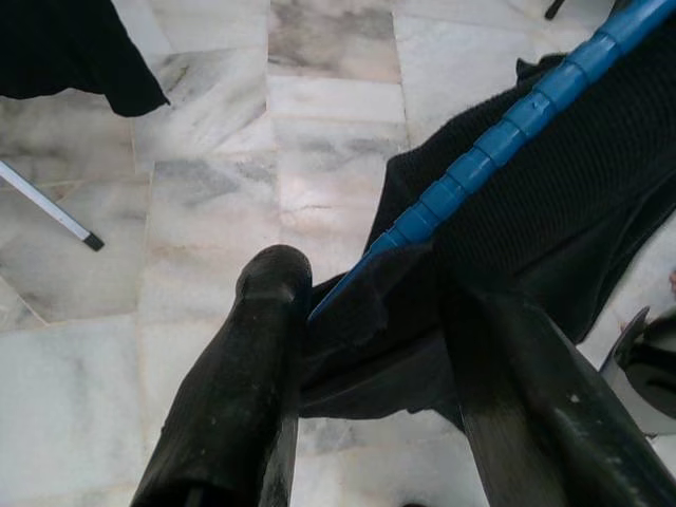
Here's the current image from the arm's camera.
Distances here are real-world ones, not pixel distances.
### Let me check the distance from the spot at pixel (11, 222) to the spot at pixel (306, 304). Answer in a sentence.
I get 1.041m.

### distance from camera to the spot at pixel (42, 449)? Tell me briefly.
Close to 0.697m.

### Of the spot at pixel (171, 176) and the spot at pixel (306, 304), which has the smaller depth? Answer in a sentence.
The nearer one is the spot at pixel (306, 304).

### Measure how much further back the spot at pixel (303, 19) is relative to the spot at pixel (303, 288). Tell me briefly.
Looks like 0.980m.

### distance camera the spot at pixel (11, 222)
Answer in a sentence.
It's 0.870m away.

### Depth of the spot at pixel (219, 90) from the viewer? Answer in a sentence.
I'd estimate 0.982m.

